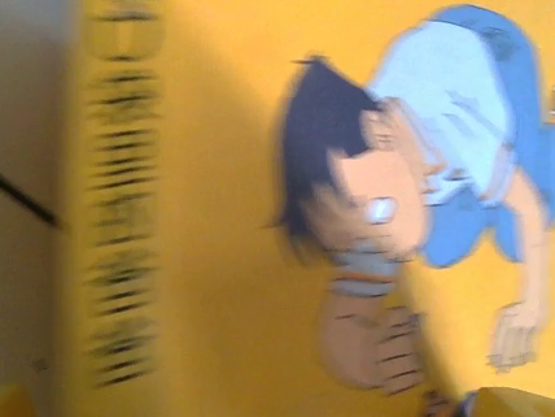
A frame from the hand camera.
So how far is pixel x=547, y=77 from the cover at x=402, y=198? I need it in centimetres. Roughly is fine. 5 cm
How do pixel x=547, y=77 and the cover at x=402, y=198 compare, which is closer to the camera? the cover at x=402, y=198
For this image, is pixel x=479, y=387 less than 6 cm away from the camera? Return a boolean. false
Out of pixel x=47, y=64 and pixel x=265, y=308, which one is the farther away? pixel x=47, y=64
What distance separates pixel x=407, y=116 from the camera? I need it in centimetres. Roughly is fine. 10 cm
